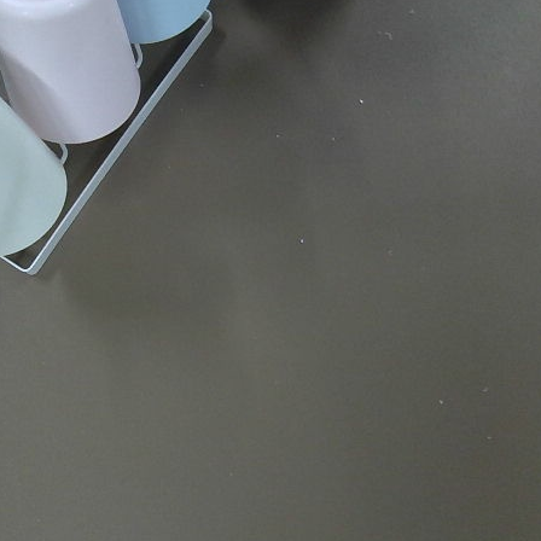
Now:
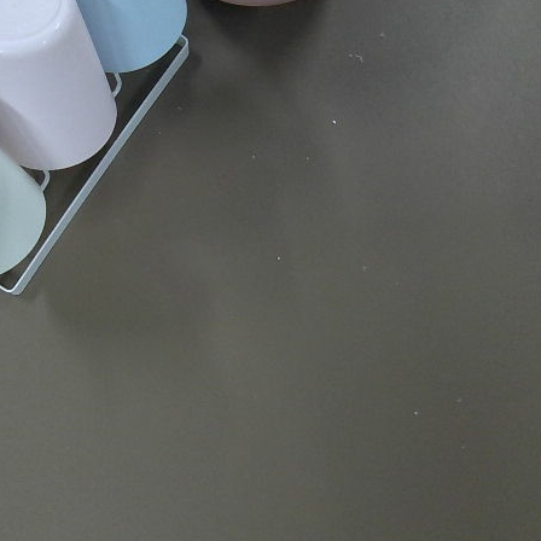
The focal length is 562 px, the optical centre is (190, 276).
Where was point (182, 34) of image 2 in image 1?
[207, 8]
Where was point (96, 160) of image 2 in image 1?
[117, 135]
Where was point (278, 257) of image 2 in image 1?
[301, 240]
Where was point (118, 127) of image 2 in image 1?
[141, 101]
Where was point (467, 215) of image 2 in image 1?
[498, 200]
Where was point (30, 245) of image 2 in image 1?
[49, 223]
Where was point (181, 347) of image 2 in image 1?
[200, 330]
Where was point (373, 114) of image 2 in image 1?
[402, 93]
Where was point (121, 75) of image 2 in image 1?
[143, 47]
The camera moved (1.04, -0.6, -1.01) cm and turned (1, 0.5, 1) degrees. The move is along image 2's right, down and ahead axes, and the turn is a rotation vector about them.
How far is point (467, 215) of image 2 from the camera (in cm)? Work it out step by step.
In image 1: (498, 200)
Lens distortion: small
Without the rotation = (498, 200) rotated by (-1, -0.5, -1) degrees = (490, 205)
Disparity in x = 490 − 467 = 23 px
Pixels from centre = 490 − 190 = 300 px
Depth = (focal length × move right − pixels from centre × move ahead) ÷ disparity = (562 × 1.04 − 300 × (-1.01)) ÷ 23 = (584.48 − (-303)) ÷ 23 = 887.48 ÷ 23 = 38.6 cm
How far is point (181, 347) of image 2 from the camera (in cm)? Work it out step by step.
In image 1: (200, 330)
Lens distortion: small
Without the rotation = (200, 330) rotated by (-1, -0.5, -1) degrees = (196, 340)
Disparity in x = 196 − 181 = 15 px
Pixels from centre = 196 − 190 = 6 px
Depth = (focal length × move right − pixels from centre × move ahead) ÷ disparity = (562 × 1.04 − 6 × (-1.01)) ÷ 15 = (584.48 − (-6.06)) ÷ 15 = 590.54 ÷ 15 = 39.4 cm
